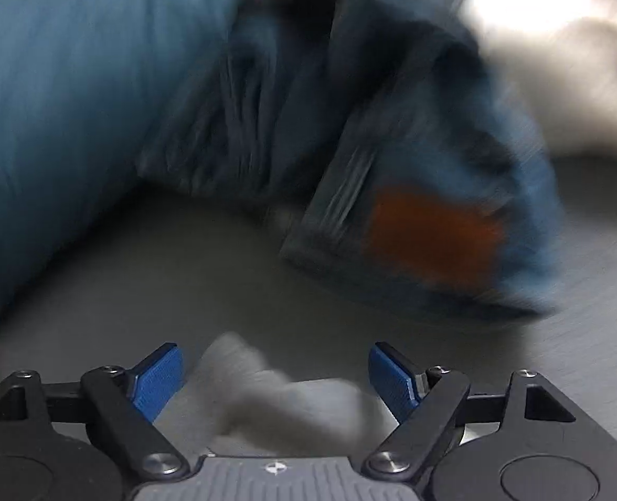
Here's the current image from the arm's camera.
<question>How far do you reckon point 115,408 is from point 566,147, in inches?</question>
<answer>The estimated distance from point 566,147 to point 115,408 is 11.5 in.</answer>
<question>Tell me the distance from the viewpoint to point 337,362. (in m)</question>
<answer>The range from the camera to point 337,362 is 0.193 m.</answer>
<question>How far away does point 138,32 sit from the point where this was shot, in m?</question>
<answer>From the viewpoint of this photo, point 138,32 is 0.245 m away.</answer>
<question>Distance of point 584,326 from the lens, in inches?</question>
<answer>The distance between the lens and point 584,326 is 6.6 in.</answer>
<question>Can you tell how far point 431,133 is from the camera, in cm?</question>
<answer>Point 431,133 sits 16.5 cm from the camera.</answer>
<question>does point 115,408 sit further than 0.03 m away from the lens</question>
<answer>yes</answer>
